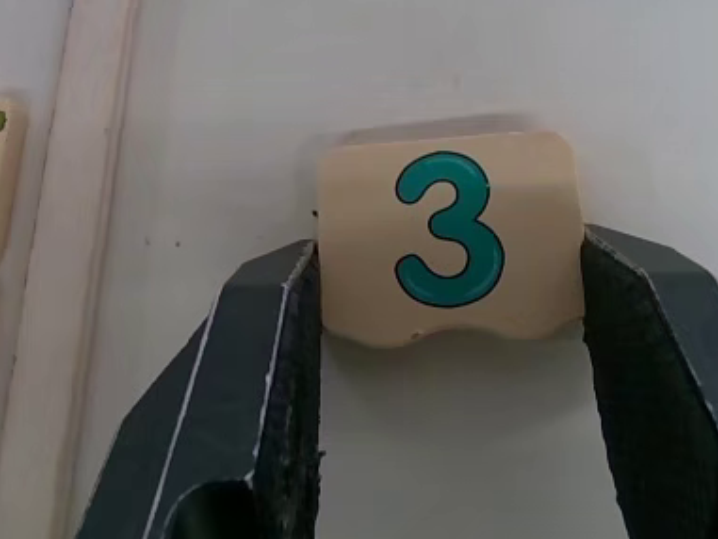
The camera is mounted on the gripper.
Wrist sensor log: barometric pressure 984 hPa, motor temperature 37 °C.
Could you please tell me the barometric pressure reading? 984 hPa
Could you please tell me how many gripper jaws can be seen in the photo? Two gripper jaws can be seen.
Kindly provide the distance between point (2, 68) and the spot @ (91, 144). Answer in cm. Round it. around 2 cm
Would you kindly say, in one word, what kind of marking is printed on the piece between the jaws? Number
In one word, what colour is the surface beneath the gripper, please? White
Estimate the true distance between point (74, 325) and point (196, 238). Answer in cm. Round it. around 2 cm
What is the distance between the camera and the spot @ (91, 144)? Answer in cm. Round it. around 11 cm
